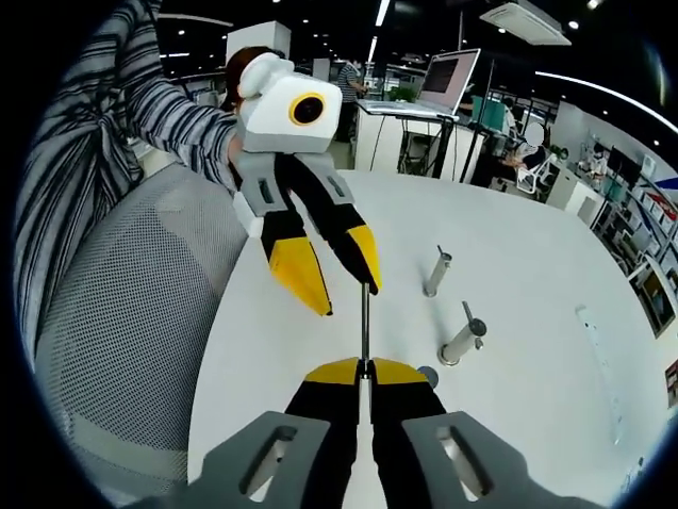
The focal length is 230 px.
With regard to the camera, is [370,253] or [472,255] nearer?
[370,253]

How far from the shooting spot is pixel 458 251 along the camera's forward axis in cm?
32.6

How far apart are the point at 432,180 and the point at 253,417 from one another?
603mm

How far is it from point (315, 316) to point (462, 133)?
2046mm

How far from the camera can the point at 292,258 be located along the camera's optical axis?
12.2 cm

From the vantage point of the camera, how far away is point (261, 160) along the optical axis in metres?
0.150

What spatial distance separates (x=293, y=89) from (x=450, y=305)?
0.276 m

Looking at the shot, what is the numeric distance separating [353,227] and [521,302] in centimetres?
28.7

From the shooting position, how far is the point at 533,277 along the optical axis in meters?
0.285

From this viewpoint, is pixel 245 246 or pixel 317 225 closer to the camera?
pixel 317 225

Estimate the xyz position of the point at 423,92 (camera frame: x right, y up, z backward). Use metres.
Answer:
(0.306, 0.622, -0.646)

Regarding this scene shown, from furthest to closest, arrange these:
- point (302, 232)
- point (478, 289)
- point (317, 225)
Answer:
point (478, 289) > point (317, 225) > point (302, 232)

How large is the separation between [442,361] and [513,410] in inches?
4.43

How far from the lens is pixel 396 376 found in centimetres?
8.5

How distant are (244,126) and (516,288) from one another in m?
0.399

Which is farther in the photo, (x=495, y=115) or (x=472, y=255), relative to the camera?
(x=495, y=115)

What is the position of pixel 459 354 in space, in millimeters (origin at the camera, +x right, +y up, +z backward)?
(113, -95, -176)

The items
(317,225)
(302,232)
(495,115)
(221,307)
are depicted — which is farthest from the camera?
(495,115)

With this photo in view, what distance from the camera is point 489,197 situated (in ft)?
1.635

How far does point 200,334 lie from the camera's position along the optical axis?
0.234m

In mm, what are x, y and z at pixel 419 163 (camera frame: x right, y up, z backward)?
(947, 1092, -2402)

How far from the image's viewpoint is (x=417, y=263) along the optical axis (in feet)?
0.995

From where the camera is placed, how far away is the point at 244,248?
315 mm
